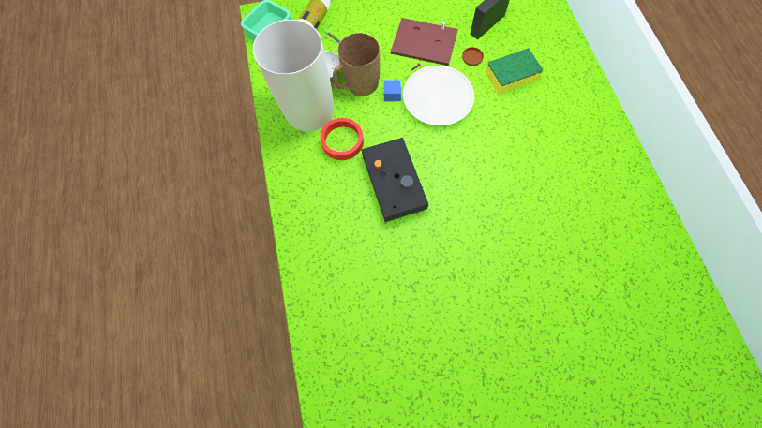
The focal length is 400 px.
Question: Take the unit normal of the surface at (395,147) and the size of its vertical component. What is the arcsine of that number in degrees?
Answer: 90°

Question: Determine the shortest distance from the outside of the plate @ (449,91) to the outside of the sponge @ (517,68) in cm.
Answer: 5 centimeters

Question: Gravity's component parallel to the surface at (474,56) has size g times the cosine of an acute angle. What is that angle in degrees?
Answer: 89°

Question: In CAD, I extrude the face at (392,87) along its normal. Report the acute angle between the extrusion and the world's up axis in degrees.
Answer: 0°

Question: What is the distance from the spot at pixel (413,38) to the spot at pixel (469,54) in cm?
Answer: 14 centimeters

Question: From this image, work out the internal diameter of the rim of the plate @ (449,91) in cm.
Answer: 16 centimeters

